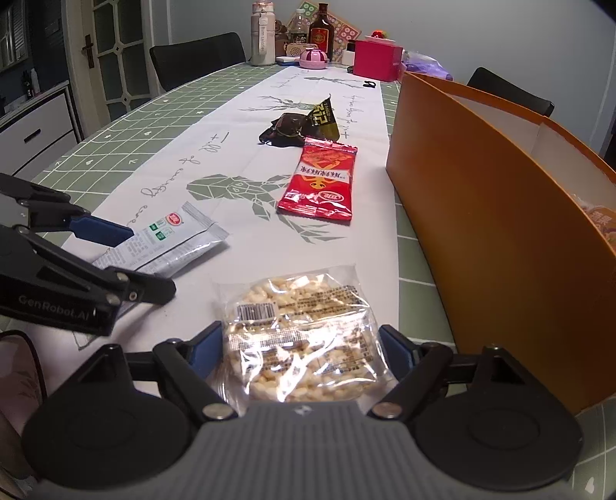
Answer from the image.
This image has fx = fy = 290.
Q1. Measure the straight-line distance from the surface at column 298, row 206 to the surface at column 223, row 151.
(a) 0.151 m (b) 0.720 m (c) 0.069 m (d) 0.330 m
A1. a

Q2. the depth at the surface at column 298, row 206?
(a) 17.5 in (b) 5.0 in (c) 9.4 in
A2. c

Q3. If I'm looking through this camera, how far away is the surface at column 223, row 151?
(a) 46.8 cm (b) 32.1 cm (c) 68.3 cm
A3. b

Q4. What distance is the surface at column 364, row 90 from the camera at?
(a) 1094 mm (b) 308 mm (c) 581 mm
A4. c

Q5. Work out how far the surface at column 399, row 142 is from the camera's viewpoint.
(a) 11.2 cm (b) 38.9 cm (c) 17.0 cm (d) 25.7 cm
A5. d

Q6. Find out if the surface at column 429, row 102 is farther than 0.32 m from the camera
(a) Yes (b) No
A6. b

